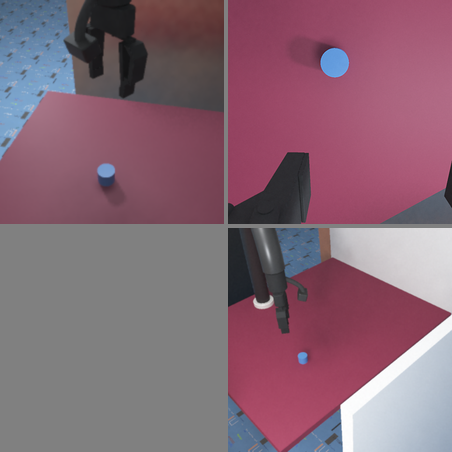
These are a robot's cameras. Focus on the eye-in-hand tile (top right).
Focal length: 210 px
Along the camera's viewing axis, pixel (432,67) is 27.1 cm out.
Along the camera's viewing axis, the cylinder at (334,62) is 24.3 cm out.
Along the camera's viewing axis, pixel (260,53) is 26.6 cm out.
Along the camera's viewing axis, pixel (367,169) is 32.3 cm out.
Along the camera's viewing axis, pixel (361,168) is 32.2 cm out.
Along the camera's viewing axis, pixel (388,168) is 32.2 cm out.
